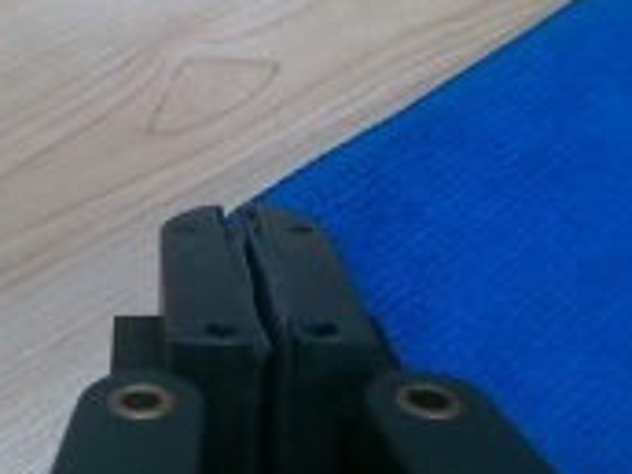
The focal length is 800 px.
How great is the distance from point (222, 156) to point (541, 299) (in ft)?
0.201

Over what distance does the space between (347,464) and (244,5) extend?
0.118 m

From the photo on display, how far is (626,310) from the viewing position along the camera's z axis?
0.444ft

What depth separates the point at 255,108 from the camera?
6.29 inches

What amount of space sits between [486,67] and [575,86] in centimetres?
1.7

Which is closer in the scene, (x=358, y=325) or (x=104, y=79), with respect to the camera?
(x=358, y=325)

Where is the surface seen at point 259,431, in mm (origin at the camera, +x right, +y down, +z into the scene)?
(-6, 20, 84)

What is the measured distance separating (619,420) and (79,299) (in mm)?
84

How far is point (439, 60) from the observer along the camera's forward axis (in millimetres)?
174

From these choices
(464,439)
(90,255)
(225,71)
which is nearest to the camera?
(464,439)

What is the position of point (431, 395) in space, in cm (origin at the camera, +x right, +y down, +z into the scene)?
(1.0, 1.4, 7.7)

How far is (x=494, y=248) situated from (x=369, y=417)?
73 millimetres

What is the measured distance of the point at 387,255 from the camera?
137 mm

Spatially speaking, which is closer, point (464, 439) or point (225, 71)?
point (464, 439)

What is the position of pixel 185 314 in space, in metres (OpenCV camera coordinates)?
(-0.014, 0.008, 0.083)

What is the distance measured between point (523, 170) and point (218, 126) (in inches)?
2.23

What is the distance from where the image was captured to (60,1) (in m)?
0.164

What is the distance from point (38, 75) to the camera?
0.154 m

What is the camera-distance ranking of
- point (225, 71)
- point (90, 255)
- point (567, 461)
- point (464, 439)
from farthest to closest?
1. point (225, 71)
2. point (90, 255)
3. point (567, 461)
4. point (464, 439)

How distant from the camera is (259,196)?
14.6 centimetres

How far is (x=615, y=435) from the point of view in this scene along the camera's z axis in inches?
4.65

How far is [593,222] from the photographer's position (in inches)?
5.85
